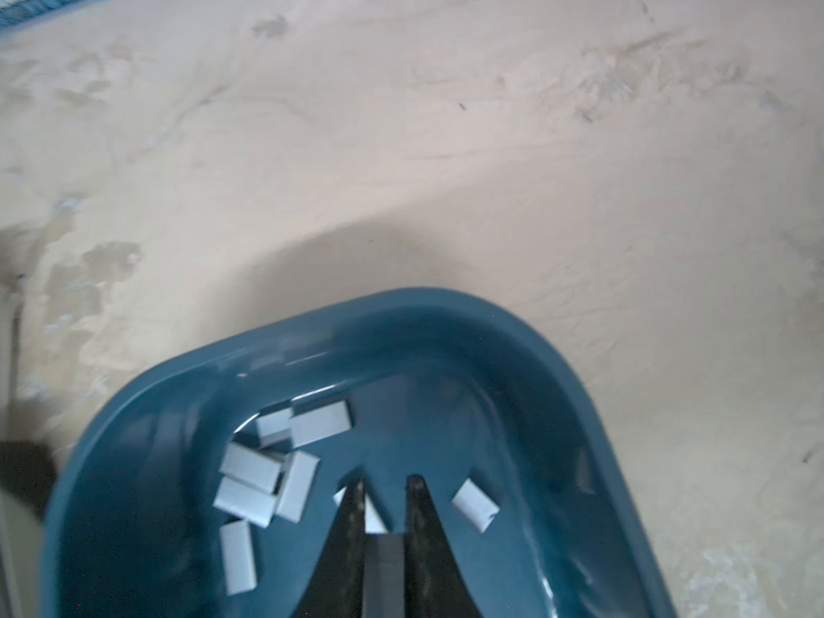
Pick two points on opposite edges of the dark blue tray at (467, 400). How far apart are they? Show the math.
Real size ≈ 15.6 cm
Opposite edges: (73, 453), (612, 453)
Apparent size = 612 − 73 = 539 px
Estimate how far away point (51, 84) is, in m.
0.232
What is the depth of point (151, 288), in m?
0.191
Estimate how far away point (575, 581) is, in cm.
12.6
